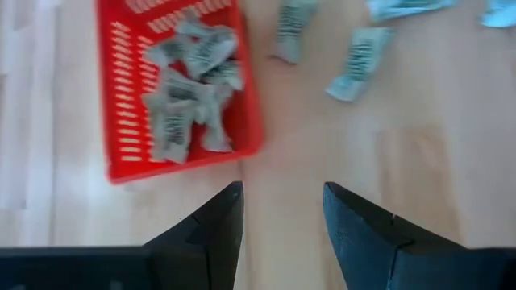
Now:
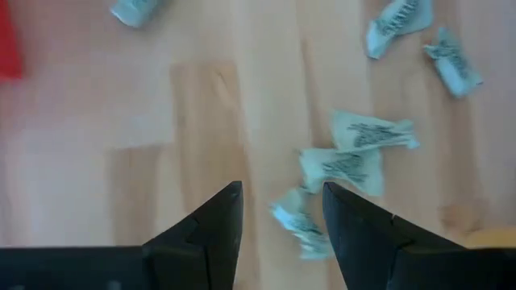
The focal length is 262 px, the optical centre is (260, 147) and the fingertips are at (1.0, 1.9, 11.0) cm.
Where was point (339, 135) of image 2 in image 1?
out of view
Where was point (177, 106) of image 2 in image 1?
[382, 166]
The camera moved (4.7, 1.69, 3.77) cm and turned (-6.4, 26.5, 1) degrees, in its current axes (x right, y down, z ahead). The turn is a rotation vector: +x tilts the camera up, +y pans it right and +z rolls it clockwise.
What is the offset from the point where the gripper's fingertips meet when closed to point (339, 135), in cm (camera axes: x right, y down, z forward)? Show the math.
Match in image 1: out of view, so can't triangulate
Estimated depth ≈ 17.7 cm
Right of the camera = (x - centre x) × depth / focal length = (339 - 260) × 17.7 / 262 = 5.3 cm
Down from the camera = (y - centre y) × depth / focal length = (135 - 147) × 17.7 / 262 = -0.8 cm
Offset = (right, down, depth) - fingertips = (5.3, -0.8, 17.7) - (1.0, 1.9, 11.0) = (4.3, -2.7, 6.7) cm
Between the fingers? no
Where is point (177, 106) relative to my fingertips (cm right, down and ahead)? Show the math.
Match in image 1: (382, 166)
Lens distortion: small
Without the rotation = (382, 166) rotated by (6.4, -26.5, -1) degrees = (253, 135)
Shift in x = 253 - 177 = 76 px
Pixels from centre = 253 - 260 = -7 px
Depth = (focal length × move right - pixels from centre × move ahead) / shift = (262 × 4.7 - (-7) × 3.77) / 76 = (1231.4 - (-26.39)) / 76 = 1257.79 / 76 = 16.5 cm
Right of the camera = (x - centre x) × depth / focal length = (177 - 260) × 16.5 / 262 = -5.2 cm
Down from the camera = (y - centre y) × depth / focal length = (106 - 147) × 16.5 / 262 = -2.6 cm
Offset = (right, down, depth) - fingertips = (-5.2, -2.6, 16.5) - (1.0, 1.9, 11.0) = (-6.2, -4.5, 5.5) cm
Between the fingers? no
